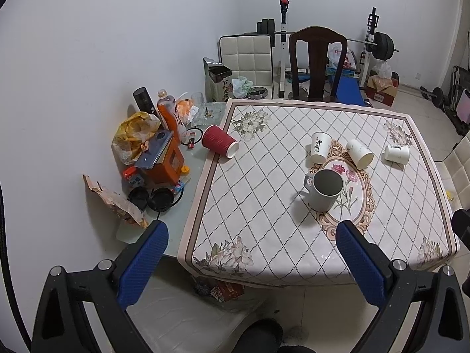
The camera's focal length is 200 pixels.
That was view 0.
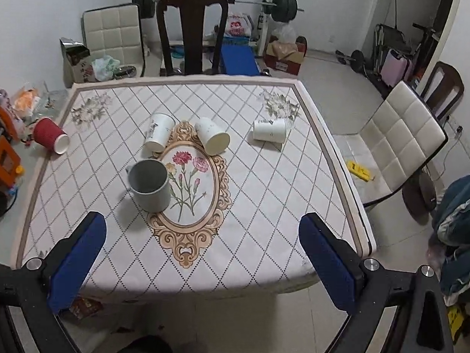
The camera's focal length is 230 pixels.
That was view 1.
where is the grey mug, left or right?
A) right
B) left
B)
